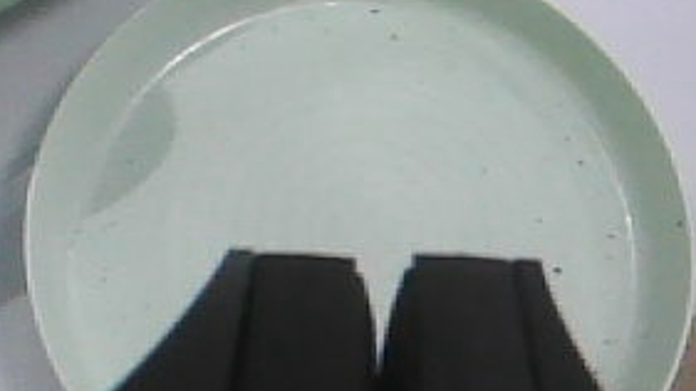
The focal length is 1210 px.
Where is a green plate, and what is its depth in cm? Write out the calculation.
Pixel: (357, 179)
Opposite edges: (33, 168), (681, 197)
Size in pixels = √((681 - 33)² + (197 - 168)²) = 649 px
True size ≈ 18.5 cm
Depth = focal length × true size / size in pixels = 1210 × 18.5 / 649 = 34.5 cm
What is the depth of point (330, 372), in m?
0.096
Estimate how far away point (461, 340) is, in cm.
9.9
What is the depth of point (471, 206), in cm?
36.2
